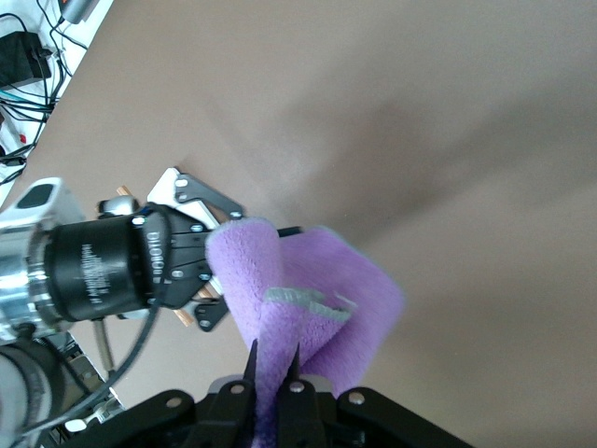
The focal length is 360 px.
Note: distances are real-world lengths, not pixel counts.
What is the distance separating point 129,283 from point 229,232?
3.13 inches

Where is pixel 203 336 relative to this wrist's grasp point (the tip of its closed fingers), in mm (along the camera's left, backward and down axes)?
(191, -585, 171)

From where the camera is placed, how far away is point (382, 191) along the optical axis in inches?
18.96

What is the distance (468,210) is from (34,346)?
46.2cm

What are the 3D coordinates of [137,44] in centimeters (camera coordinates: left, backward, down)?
(26.6, -58.3, -29.5)

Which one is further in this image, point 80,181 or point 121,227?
point 80,181

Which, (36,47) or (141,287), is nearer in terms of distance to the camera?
(141,287)

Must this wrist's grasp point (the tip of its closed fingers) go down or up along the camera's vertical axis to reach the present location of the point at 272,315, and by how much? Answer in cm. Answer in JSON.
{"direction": "up", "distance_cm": 2.5}

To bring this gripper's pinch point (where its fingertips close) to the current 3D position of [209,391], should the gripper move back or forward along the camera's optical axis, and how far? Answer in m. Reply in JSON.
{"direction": "back", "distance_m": 0.044}

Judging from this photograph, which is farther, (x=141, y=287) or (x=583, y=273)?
(x=583, y=273)

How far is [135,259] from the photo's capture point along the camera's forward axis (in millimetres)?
229

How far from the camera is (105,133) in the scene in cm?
68.6

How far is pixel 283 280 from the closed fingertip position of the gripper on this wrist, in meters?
0.040

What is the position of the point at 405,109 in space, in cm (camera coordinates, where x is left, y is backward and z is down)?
(-12.6, -43.5, -14.0)

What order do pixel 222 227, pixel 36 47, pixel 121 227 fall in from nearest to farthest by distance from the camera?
pixel 222 227 < pixel 121 227 < pixel 36 47

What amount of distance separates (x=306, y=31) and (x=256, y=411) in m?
0.457

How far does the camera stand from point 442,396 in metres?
0.546

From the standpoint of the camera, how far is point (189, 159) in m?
0.612

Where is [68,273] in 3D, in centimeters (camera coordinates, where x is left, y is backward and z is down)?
(14.2, -21.8, 2.9)

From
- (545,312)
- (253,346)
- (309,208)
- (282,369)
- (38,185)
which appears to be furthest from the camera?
(309,208)

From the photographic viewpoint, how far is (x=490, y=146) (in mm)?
407

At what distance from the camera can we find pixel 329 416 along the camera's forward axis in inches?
4.27

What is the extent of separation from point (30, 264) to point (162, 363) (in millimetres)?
729

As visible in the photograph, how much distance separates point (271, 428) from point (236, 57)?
0.506 meters

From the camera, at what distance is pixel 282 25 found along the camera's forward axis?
0.468 m

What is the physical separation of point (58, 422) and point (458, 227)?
0.450 m

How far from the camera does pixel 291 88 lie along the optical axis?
19.31 inches
